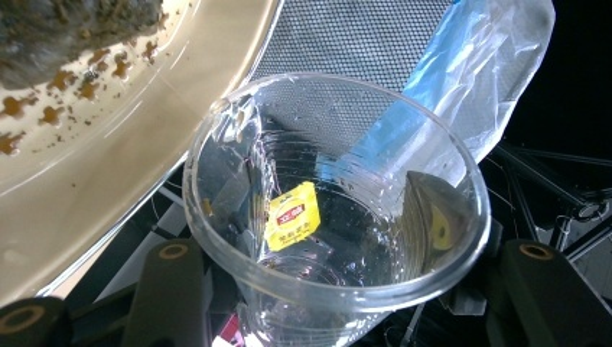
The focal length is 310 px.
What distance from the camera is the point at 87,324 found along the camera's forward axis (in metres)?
0.06

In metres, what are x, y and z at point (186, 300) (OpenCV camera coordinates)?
(-0.021, 0.023, 0.057)

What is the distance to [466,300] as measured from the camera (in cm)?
7.8

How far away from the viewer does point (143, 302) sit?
55 millimetres

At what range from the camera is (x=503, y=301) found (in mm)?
69

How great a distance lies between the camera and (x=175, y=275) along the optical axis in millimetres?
63

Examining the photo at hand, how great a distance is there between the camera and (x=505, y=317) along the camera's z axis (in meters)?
0.07

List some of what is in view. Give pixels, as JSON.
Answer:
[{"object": "tag", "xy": [292, 214]}]

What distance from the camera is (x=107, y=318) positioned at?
6.5 cm

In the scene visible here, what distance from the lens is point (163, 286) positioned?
59 mm
